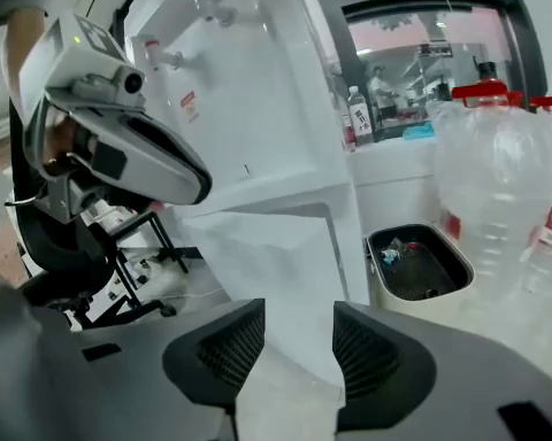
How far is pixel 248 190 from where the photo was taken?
23.4 cm

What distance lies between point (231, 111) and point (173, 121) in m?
0.121

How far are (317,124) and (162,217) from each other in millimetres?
1233

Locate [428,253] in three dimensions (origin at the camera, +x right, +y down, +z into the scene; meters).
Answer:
(0.377, 0.084, 0.331)

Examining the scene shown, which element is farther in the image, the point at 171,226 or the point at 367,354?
the point at 171,226

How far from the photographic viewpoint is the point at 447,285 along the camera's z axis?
0.237 m

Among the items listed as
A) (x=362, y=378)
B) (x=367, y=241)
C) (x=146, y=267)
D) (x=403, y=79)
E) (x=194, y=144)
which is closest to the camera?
(x=362, y=378)

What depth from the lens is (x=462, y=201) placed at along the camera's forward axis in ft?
0.731

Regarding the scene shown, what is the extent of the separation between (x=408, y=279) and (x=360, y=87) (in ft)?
2.103

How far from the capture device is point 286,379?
330 mm

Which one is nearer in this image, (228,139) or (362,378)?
(362,378)

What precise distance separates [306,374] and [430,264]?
15.57 inches

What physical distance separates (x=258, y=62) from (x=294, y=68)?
0.186ft

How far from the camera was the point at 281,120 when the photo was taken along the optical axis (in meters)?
0.185

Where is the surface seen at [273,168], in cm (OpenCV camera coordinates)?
(-0.5, -6.8, 22.1)

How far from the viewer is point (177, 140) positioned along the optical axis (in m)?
0.150

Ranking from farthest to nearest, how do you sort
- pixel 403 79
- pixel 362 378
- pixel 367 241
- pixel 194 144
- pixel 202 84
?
pixel 403 79, pixel 367 241, pixel 194 144, pixel 202 84, pixel 362 378

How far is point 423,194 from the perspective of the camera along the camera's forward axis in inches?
15.67

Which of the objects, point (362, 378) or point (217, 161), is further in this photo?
point (217, 161)

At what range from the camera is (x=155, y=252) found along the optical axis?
54.18 inches

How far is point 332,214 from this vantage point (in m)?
0.234

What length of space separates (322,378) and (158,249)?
155.3 cm

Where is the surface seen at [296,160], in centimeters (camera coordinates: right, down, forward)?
(2.3, -7.2, 19.9)
